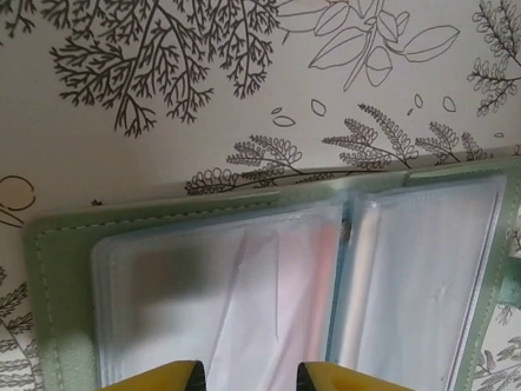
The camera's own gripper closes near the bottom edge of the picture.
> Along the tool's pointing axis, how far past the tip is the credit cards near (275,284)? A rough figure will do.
about 3 cm
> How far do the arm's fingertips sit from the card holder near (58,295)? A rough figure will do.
about 5 cm
